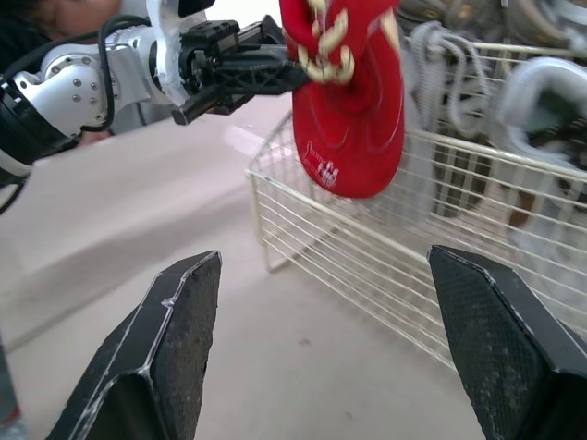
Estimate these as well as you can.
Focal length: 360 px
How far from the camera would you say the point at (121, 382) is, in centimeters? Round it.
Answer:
6 cm
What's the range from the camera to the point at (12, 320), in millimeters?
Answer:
319 mm
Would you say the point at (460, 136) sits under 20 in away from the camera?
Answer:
yes
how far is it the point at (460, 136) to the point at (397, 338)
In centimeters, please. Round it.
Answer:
16 cm
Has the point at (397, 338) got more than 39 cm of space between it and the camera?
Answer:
no
